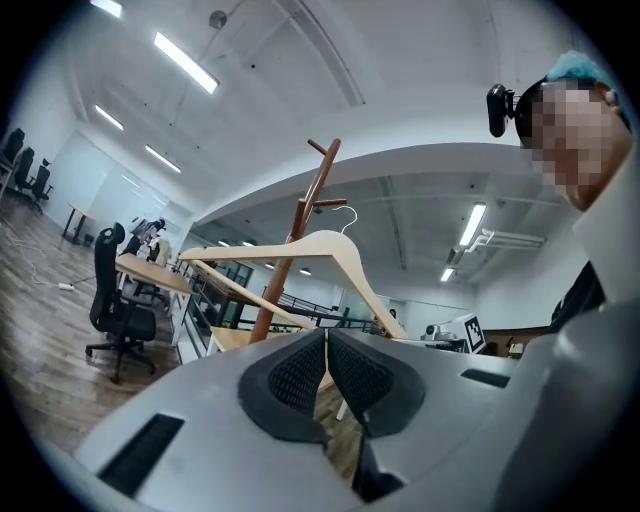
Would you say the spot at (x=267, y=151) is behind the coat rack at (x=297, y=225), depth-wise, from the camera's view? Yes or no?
Yes.

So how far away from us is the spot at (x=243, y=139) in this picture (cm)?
234.8

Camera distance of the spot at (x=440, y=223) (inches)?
104.7

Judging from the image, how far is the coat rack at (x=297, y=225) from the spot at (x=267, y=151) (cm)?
313.2

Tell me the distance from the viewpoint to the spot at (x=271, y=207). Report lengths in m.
3.925

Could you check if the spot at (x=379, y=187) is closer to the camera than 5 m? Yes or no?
Yes.

